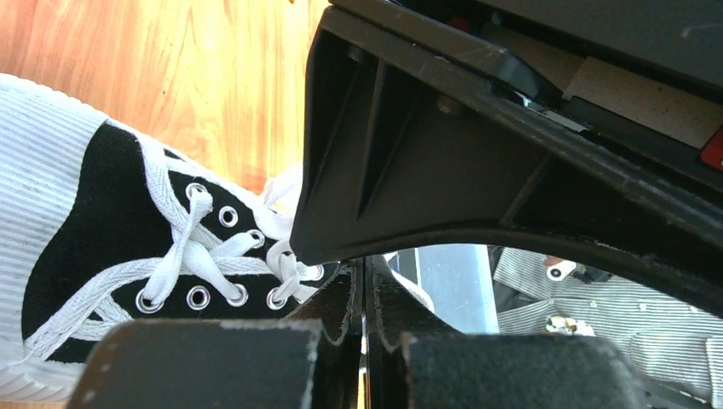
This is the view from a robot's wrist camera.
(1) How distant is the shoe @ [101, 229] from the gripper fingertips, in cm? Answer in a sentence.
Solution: The gap between the jaw tips and the shoe @ [101, 229] is about 9.1 cm.
